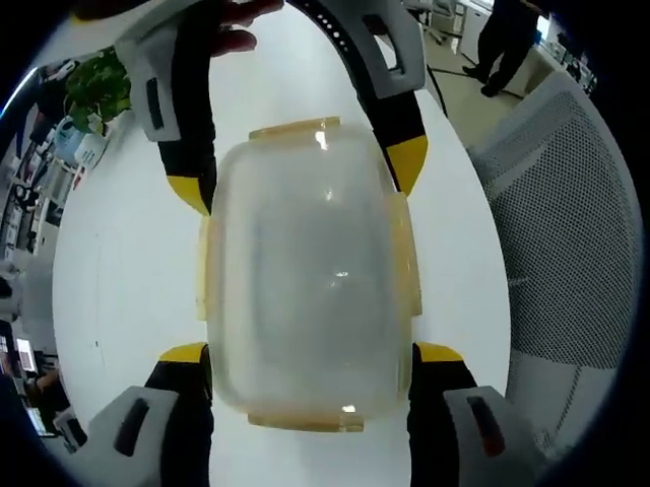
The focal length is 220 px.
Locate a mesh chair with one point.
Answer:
(554, 223)

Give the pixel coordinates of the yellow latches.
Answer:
[405,254]

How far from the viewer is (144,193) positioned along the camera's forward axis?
24.7 centimetres

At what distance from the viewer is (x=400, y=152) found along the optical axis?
0.088 metres

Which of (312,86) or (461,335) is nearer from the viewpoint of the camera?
(461,335)

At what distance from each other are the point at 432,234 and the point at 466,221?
0.136 ft

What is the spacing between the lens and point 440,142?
19.2 cm

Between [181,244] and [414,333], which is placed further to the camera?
[181,244]

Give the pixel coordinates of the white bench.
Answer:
(122, 274)

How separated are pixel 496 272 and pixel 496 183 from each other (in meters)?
0.098

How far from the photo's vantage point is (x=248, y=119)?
0.242m

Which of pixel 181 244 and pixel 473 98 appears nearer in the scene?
pixel 181 244

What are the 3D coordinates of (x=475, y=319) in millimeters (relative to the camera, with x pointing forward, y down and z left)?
(144, 65, -135)

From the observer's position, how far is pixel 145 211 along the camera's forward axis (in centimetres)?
23.6

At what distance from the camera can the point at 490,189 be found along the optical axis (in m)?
0.177

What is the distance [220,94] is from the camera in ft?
0.912

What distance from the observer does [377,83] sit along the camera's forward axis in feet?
0.199

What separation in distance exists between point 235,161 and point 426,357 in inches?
6.64

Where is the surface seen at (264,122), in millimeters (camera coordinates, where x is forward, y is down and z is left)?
(234, -155, 71)

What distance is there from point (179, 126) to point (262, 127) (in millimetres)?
191

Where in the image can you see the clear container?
[305, 274]
